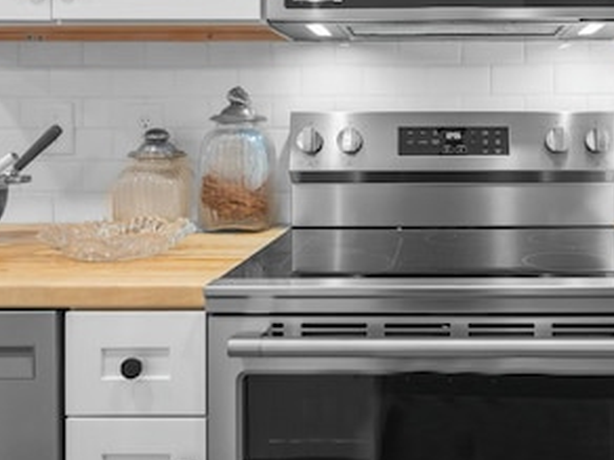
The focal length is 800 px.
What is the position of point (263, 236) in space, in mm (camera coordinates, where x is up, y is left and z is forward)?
(-11, 97, 1976)

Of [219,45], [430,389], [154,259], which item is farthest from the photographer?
[219,45]

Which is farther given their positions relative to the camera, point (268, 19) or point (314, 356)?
point (268, 19)

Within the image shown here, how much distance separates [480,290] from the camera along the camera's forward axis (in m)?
1.36

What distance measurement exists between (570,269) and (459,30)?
0.69 metres

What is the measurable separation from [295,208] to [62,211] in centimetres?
65

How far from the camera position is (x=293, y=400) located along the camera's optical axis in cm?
147

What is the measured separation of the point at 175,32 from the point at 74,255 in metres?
0.63

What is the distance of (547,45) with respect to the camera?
77.0 inches

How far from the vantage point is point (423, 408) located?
143 centimetres

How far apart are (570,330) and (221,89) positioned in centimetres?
116

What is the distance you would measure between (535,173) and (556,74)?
0.93ft

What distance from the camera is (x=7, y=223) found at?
2232mm

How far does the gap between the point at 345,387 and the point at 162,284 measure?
14.5 inches

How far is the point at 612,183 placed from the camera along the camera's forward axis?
1.86 metres

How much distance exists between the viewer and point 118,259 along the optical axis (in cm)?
169

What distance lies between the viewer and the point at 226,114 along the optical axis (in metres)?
2.00

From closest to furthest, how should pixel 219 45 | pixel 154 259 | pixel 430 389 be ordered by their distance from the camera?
pixel 430 389 → pixel 154 259 → pixel 219 45

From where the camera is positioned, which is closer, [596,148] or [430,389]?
[430,389]

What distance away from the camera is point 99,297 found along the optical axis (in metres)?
1.49

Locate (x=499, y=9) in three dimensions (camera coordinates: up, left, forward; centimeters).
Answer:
(46, -40, 160)

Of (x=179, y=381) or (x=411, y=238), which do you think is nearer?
(x=179, y=381)

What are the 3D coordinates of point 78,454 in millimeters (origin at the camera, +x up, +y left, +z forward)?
(-383, 385, 1531)
